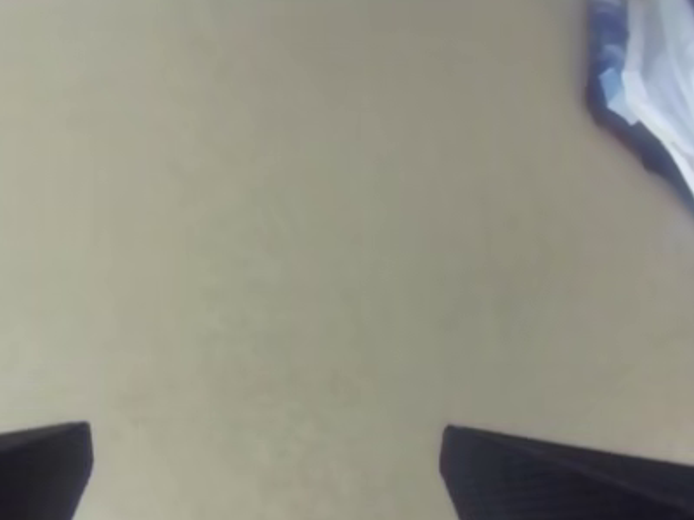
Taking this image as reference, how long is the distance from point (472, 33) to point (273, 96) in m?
0.208

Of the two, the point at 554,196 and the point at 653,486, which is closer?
the point at 653,486

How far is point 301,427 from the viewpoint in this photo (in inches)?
10.88

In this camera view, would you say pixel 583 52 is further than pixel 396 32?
Yes

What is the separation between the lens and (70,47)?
0.290m

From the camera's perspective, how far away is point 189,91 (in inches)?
12.41

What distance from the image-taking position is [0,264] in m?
0.236

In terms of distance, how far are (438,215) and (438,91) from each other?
0.102 m

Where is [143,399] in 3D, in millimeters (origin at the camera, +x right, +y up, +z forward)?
(-89, -61, 247)

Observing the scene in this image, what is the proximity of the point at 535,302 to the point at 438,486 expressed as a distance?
142mm

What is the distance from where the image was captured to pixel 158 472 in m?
0.238

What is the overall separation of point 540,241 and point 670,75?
0.686 ft

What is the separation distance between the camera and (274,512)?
255 mm

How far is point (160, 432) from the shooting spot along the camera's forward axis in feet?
0.803

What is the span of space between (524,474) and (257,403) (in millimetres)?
202

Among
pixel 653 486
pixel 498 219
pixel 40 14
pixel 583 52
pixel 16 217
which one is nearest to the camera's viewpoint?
pixel 653 486

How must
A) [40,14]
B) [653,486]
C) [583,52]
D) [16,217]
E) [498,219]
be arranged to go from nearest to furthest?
[653,486], [16,217], [40,14], [498,219], [583,52]

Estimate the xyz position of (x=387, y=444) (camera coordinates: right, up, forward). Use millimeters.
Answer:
(22, -93, 294)

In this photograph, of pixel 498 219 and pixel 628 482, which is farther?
pixel 498 219

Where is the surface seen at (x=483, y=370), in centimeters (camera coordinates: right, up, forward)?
(8.0, -6.3, 33.9)

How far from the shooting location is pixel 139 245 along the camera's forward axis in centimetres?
27.1

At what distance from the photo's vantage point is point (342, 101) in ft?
1.189

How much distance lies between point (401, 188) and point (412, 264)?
0.049m
